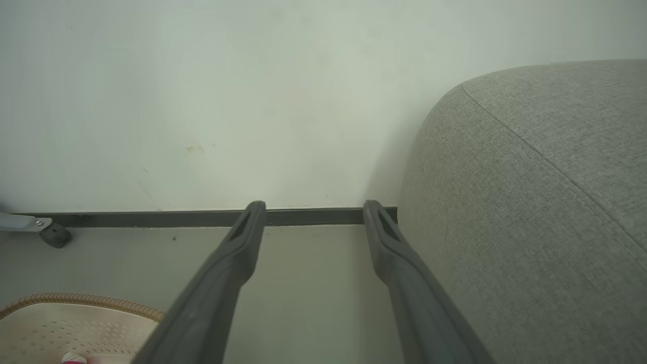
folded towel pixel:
Not found
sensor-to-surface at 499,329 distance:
15.4 cm
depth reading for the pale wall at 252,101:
38.9 cm
